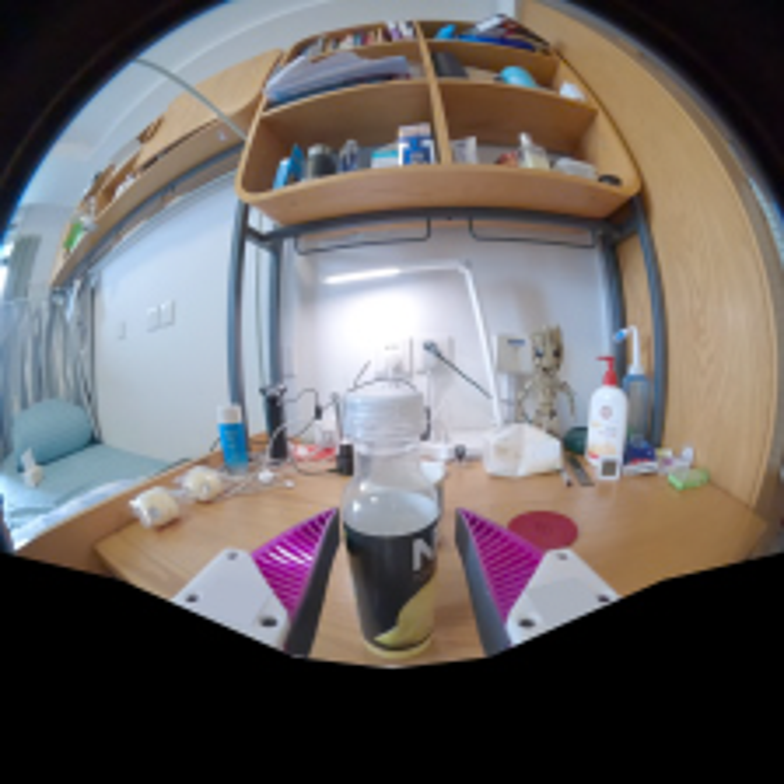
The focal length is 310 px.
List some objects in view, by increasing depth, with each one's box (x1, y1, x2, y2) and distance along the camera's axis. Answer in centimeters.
1. white roll: [130, 486, 178, 528]; 28.0 cm
2. red round coaster: [508, 511, 578, 550]; 29.7 cm
3. white roll: [182, 466, 224, 500]; 37.3 cm
4. clear plastic bottle: [518, 133, 550, 168]; 37.7 cm
5. white pump bottle: [584, 357, 626, 466]; 43.3 cm
6. blue bottle: [217, 402, 248, 472]; 48.5 cm
7. groot figurine: [522, 326, 574, 434]; 51.5 cm
8. green plastic item: [564, 427, 588, 455]; 54.6 cm
9. white desk lamp: [322, 259, 504, 427]; 59.7 cm

